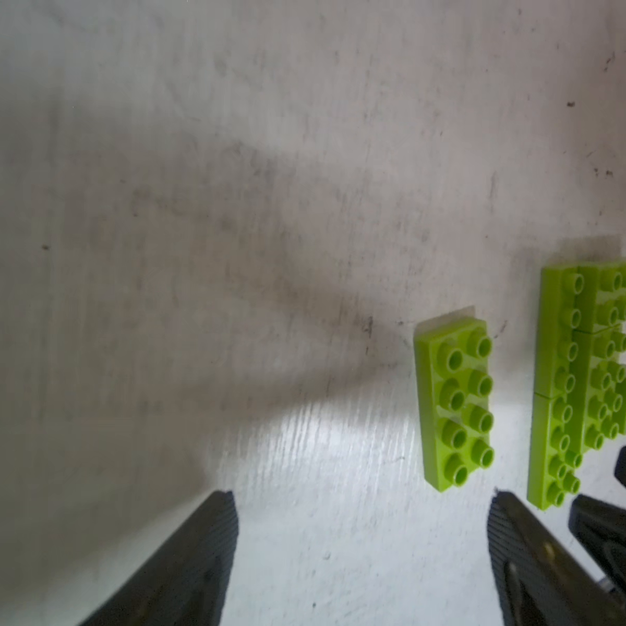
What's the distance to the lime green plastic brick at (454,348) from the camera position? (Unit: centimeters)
12.9 cm
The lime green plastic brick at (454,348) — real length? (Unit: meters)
0.063 m
